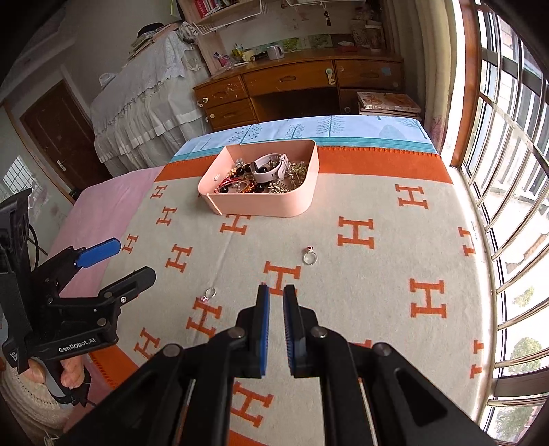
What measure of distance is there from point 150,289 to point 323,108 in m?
1.432

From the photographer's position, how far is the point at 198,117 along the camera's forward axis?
1203mm

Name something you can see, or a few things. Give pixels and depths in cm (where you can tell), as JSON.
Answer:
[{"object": "pink watch", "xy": [269, 170]}, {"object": "pink stone", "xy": [209, 294], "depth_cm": 25.6}, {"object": "pink box", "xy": [271, 206], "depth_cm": 28.0}, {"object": "dark red stone", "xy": [310, 256], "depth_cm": 24.8}]

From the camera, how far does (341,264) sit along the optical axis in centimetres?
23.2

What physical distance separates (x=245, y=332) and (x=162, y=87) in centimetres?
154.8

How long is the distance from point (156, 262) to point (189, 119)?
1.242 meters

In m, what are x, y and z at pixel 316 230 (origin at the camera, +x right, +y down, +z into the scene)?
(0.053, -0.008, 0.268)

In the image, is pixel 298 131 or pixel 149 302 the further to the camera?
pixel 298 131

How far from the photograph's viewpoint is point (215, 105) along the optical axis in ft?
3.542

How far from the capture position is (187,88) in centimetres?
105.0

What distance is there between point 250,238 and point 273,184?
9.5 cm

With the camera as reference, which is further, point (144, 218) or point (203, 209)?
point (144, 218)

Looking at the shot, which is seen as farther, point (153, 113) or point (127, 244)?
point (153, 113)

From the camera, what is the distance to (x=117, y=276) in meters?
0.332

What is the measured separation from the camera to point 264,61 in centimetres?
91.6

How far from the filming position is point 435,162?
271mm

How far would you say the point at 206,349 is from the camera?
0.065m

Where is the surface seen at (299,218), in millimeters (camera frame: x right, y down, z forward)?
(33, -24, 285)
